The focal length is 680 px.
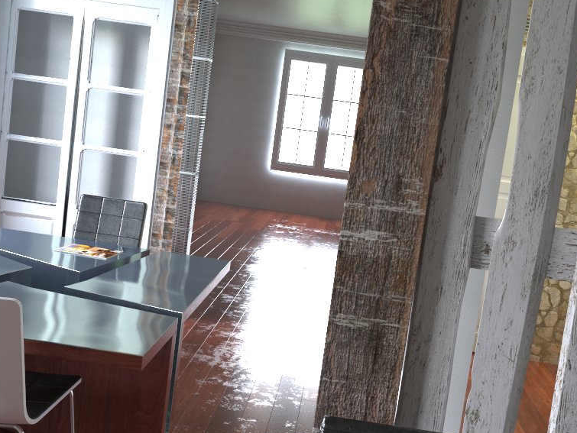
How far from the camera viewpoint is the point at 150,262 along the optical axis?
3835mm

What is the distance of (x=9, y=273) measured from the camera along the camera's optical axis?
10.8 ft

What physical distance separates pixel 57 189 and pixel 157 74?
1103mm

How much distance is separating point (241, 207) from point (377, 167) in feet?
32.4

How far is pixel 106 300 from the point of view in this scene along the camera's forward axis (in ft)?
10.2

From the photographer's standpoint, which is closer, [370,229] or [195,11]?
[370,229]

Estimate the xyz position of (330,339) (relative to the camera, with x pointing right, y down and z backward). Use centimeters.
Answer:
(9, 27, -152)

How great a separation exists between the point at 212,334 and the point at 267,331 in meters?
0.44

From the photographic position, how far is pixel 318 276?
6.98 m

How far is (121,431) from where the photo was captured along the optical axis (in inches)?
117

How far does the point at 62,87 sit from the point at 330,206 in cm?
666

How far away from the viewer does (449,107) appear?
1.46 metres

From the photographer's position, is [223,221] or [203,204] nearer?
[223,221]

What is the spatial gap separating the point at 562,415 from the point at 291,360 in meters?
3.02

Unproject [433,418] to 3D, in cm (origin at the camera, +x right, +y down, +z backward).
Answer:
(33, 47, -156)

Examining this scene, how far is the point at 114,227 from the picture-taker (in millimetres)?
4274

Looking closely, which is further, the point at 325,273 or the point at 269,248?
the point at 269,248

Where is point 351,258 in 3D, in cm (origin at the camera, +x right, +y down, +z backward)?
(14, 9, -149)

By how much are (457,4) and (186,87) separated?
11.5ft

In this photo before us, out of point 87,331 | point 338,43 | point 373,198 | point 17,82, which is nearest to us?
point 373,198

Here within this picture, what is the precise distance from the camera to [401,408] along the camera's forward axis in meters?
1.56

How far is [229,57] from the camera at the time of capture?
1115cm

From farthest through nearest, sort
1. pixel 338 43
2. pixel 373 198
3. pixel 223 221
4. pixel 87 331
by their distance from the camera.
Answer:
pixel 338 43 → pixel 223 221 → pixel 87 331 → pixel 373 198
